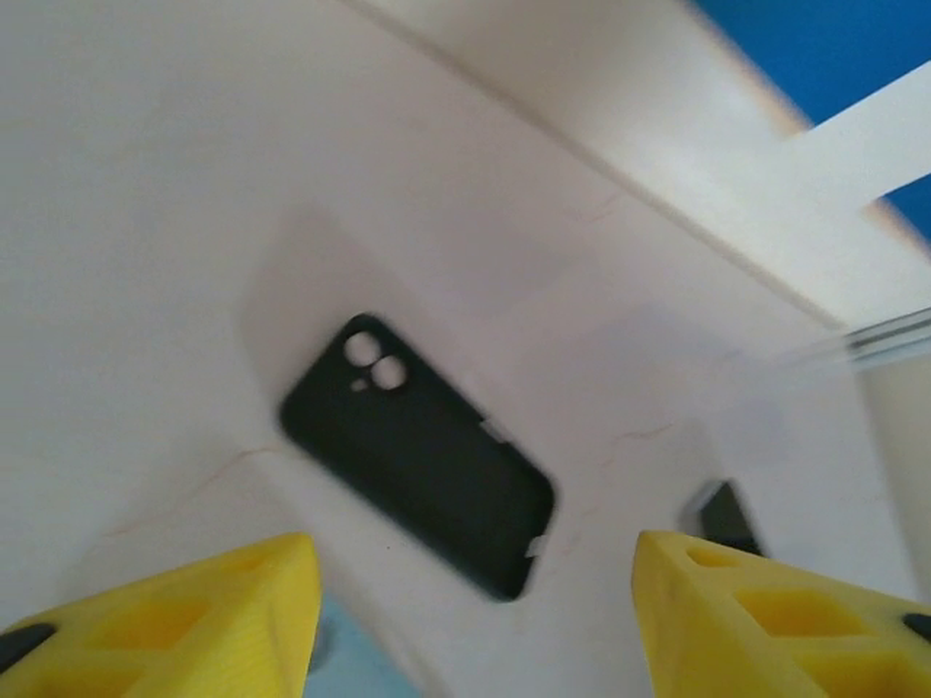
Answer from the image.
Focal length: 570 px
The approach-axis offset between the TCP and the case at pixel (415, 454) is sixteen centimetres.
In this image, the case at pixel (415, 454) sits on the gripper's left.
